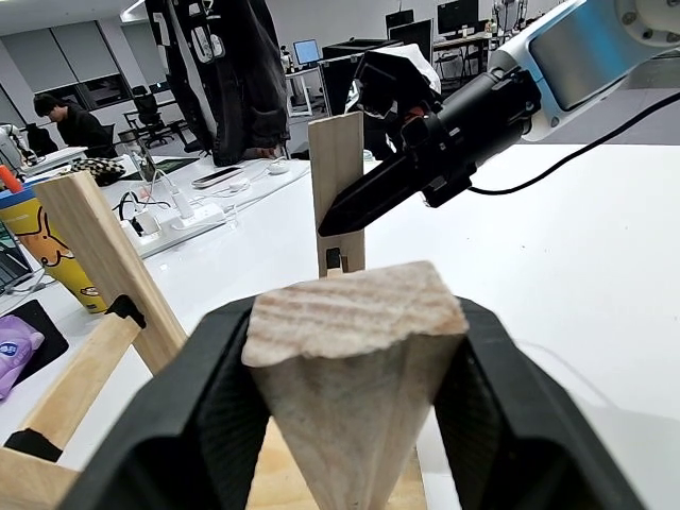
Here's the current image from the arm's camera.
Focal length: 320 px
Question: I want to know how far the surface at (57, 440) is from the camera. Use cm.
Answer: About 14.4 cm from the camera.

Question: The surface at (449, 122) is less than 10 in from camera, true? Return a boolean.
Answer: True

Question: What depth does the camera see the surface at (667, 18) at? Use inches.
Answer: It's about 6.2 in away.

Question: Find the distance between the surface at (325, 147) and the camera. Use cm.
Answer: Its depth is about 21.1 cm.

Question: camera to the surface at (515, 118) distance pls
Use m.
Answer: That's 0.187 m.

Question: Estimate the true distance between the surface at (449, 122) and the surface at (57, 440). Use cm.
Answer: About 25.8 cm.

